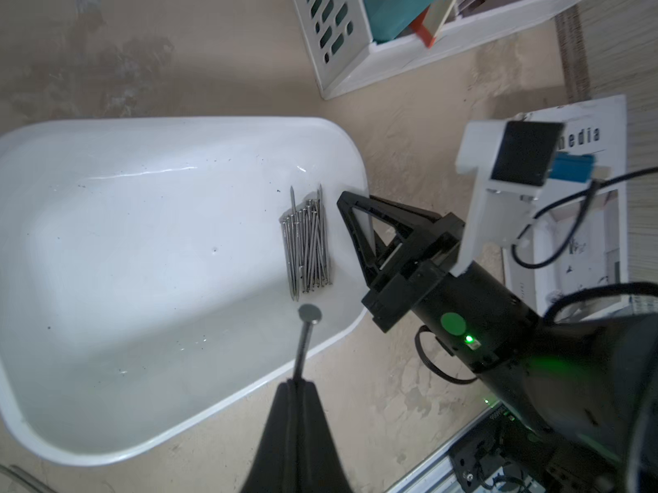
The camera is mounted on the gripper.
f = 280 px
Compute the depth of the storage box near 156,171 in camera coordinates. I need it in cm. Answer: 22.3 cm
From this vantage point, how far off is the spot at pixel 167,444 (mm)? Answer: 255 mm
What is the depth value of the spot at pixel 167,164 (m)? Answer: 0.225 m
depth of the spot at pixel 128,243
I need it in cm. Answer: 21.9 cm
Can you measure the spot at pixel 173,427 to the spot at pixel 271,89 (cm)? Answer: 26.6 cm
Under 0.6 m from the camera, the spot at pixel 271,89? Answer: yes
